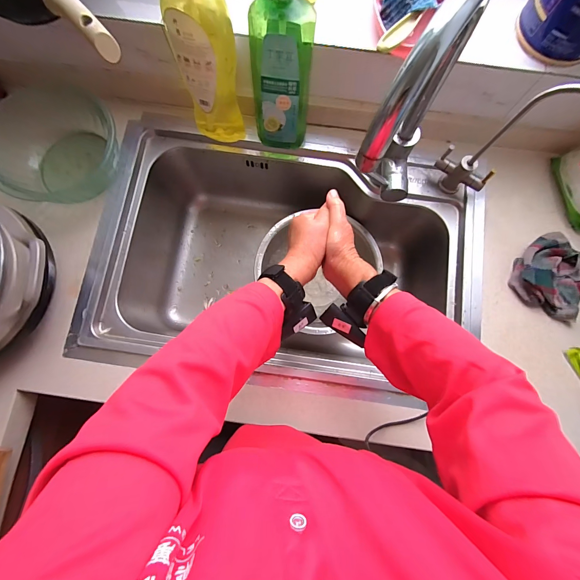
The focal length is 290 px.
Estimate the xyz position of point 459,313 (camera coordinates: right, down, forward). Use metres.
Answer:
(0.299, 0.041, 0.507)

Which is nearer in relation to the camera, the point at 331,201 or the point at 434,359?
the point at 434,359

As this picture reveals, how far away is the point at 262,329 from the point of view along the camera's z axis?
0.303 metres

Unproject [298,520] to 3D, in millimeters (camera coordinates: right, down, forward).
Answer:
(6, 156, 195)

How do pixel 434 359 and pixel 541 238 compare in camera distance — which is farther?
pixel 541 238

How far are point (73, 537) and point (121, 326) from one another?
1.441ft

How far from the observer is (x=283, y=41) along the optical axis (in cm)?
39.4

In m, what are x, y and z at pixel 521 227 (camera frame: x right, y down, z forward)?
(0.443, -0.121, 0.550)

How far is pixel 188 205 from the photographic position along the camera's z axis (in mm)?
728

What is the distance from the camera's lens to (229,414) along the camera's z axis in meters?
0.477

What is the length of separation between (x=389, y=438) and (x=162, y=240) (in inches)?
24.31

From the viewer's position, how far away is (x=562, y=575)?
147 millimetres

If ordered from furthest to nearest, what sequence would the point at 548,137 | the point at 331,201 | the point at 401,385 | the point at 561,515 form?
the point at 548,137 → the point at 331,201 → the point at 401,385 → the point at 561,515

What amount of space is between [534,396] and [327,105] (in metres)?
0.548

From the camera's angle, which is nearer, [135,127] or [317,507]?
[317,507]

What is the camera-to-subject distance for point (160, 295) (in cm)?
68.9

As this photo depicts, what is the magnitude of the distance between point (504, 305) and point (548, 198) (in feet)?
0.782

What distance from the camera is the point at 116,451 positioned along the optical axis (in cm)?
17.6

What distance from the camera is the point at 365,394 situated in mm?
489

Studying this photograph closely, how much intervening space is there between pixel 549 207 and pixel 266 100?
56.2cm

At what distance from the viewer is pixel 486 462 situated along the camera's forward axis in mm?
210

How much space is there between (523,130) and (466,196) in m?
0.156

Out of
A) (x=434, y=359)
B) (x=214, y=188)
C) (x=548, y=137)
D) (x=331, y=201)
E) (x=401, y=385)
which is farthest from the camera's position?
(x=214, y=188)
